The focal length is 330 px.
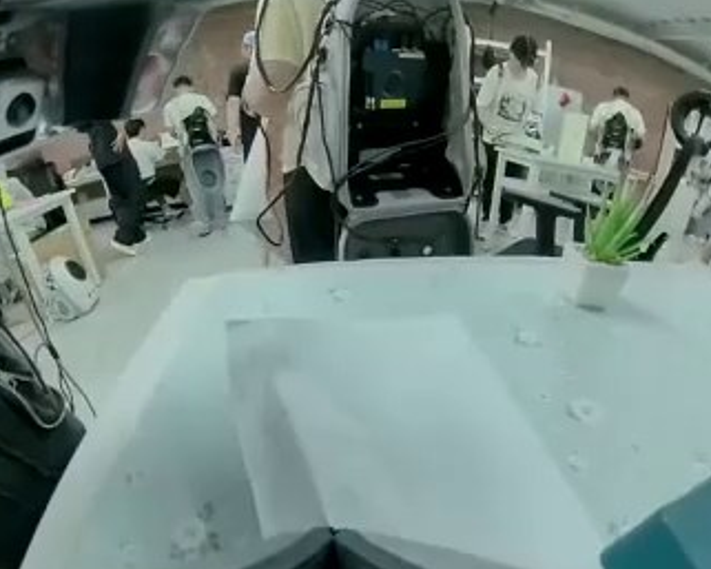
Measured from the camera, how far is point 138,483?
0.128 metres

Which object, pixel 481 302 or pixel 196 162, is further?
pixel 196 162

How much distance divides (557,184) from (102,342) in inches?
115.68

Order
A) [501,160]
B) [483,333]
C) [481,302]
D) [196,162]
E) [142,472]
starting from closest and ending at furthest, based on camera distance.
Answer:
[142,472], [483,333], [481,302], [501,160], [196,162]

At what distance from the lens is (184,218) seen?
3.714 meters

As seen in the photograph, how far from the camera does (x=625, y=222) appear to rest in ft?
0.850

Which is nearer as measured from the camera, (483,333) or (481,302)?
(483,333)

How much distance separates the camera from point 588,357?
0.223 meters

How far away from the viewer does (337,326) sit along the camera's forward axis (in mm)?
257

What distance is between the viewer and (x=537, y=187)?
2.000 meters

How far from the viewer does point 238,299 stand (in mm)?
301

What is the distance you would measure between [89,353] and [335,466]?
1.993m

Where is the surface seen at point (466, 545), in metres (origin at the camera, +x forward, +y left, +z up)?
(0.107, -0.048, -0.105)

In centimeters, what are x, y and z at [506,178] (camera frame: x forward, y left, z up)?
(242.1, -110.4, 81.5)

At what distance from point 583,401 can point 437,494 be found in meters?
0.123

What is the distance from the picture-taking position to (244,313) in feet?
0.913

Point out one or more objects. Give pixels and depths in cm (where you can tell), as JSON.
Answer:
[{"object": "stapler", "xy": [692, 534]}, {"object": "paper", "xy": [397, 430], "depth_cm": 16.4}]

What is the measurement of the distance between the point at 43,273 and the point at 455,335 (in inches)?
101.92
